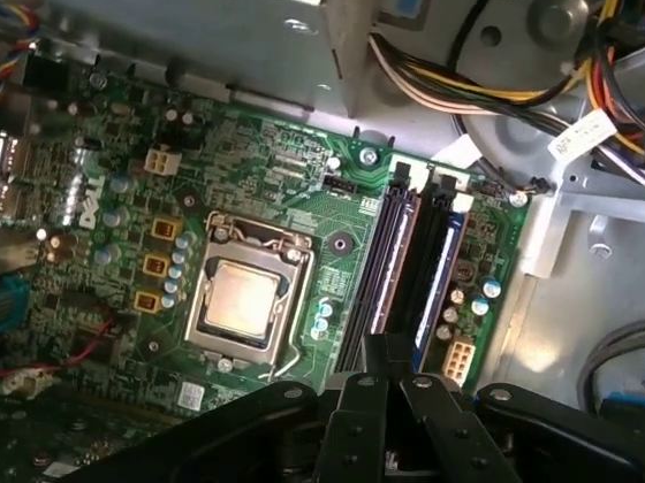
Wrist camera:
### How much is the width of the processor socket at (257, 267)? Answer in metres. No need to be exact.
Looks like 0.05 m.

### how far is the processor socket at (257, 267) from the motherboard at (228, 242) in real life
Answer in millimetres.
My estimate is 18 mm.

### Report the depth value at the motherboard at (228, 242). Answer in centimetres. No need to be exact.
21 cm from the camera.

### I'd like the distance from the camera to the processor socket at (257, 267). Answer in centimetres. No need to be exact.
The processor socket at (257, 267) sits about 21 cm away.

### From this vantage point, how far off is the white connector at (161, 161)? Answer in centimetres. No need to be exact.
About 21 cm from the camera.

